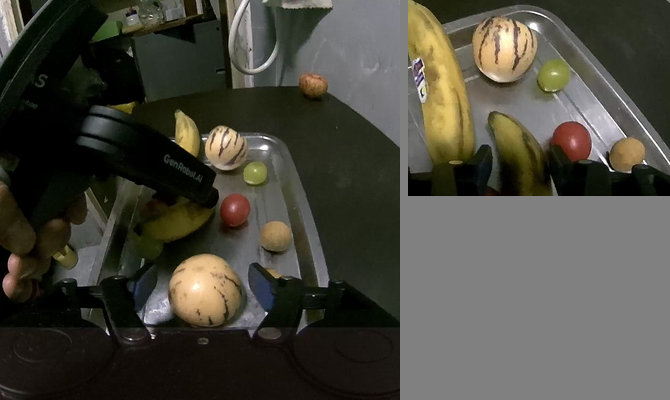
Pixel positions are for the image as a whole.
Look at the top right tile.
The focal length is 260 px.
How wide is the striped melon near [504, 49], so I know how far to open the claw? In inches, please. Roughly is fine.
2
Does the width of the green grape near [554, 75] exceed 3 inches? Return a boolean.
False
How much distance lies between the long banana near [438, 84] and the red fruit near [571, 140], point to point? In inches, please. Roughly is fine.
4
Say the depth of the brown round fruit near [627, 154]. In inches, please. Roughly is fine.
7
